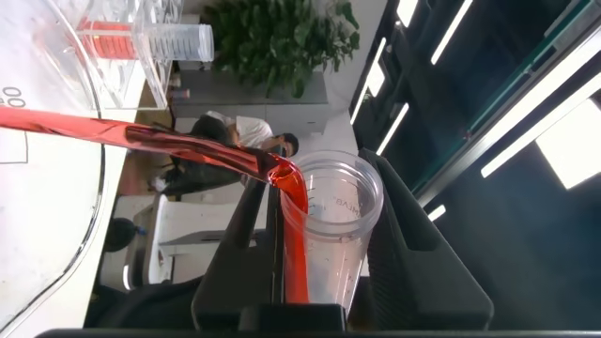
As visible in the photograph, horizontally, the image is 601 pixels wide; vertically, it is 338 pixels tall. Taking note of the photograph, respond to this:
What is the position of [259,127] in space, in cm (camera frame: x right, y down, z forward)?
(-30.8, -36.1, 243.0)

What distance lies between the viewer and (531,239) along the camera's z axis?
2.581 meters

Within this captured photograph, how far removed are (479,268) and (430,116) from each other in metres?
1.706

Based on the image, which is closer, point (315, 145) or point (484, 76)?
point (484, 76)

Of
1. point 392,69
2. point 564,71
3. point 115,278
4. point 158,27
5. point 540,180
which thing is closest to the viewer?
point 158,27

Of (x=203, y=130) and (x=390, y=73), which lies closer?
(x=203, y=130)

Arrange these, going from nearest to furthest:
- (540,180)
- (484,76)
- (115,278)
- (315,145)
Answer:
(115,278)
(540,180)
(484,76)
(315,145)

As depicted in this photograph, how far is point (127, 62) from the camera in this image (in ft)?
1.240

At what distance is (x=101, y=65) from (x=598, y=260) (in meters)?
3.009

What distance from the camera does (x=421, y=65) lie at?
3473mm

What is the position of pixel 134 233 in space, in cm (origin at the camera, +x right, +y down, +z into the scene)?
(-92.7, 34.4, 171.6)

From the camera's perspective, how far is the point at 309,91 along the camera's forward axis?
3280mm

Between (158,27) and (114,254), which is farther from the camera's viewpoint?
(114,254)

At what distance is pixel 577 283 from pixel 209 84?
3667 mm

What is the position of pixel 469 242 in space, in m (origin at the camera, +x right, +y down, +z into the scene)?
(1.850, 0.760, 3.280)

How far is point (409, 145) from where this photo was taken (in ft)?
12.935

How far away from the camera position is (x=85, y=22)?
243mm

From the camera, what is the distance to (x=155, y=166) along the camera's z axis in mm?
2637

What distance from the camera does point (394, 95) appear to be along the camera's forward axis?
407.5 cm

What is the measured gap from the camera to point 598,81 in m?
1.738

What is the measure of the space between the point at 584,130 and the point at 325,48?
201.1 centimetres

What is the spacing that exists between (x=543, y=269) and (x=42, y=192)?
330.1 cm

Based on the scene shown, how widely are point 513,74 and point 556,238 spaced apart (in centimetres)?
132.8
